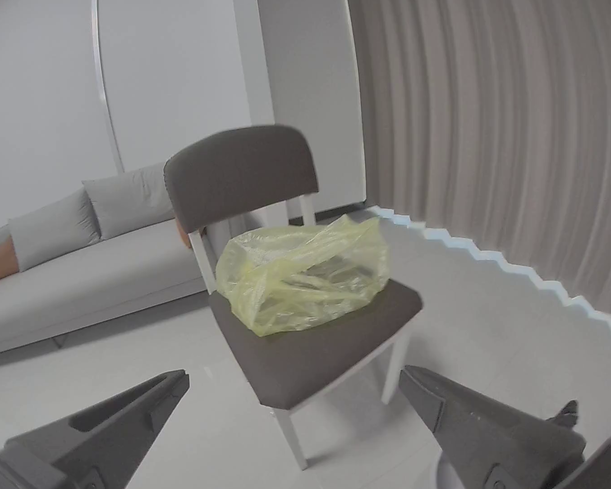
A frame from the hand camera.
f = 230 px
Question: How far is the point at (395, 191) from me, looking through this camera? Use a full sentence.
Answer: The camera is separated from the point at (395, 191) by 1.941 m.

Question: Determine the distance from the point at (248, 403) to the point at (340, 357). Use a full sentence.
Answer: Measured in 3D, the distance from the point at (248, 403) to the point at (340, 357) is 0.549 m.

Question: Tell me how far into the scene the point at (351, 305) sits, measured from the camera. Use a full sentence.
Answer: Relative to the camera, the point at (351, 305) sits at a depth of 0.423 m.

Question: Work out how far the point at (319, 331) is from the camera's viewpoint. Use a full sentence.
Answer: The camera sees the point at (319, 331) at a depth of 0.403 m.

